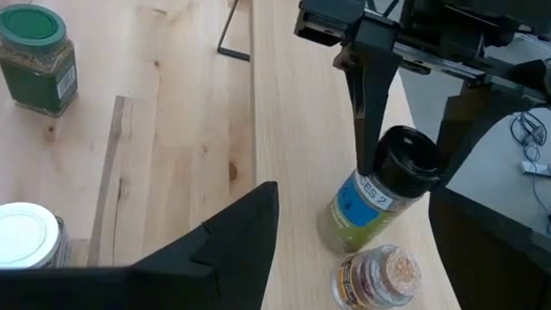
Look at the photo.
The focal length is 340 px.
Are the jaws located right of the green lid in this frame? Yep.
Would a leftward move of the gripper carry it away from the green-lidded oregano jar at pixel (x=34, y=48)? Nope.
